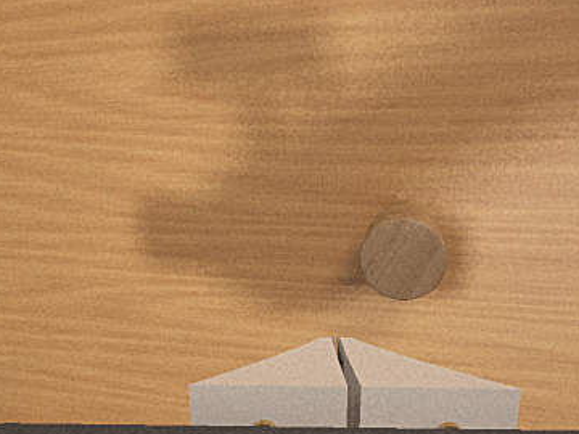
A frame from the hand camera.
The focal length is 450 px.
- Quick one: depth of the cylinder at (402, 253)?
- 17.3 centimeters
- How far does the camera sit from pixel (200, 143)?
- 22.2 centimeters
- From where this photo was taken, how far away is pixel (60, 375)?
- 27.7 centimeters
